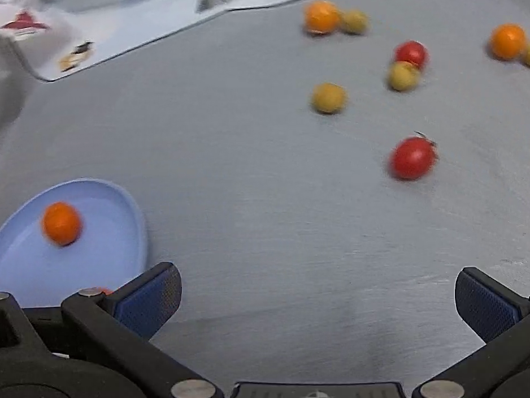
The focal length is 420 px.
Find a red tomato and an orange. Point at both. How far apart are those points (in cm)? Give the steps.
Red tomato: at (415, 155), depth ~ 30.0 cm
Orange: at (60, 222), depth ~ 31.3 cm
Offset across the image ~ 29.7 cm
Depth offset = 31.3 - 30.0 = 1.3 cm
Distance = sqrt(offset across the image**2 + depth offset**2) = sqrt(29.7**2 + 1.3**2) = 29.7 cm
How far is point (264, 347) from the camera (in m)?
0.247
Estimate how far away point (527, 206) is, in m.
0.273
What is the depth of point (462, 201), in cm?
28.8
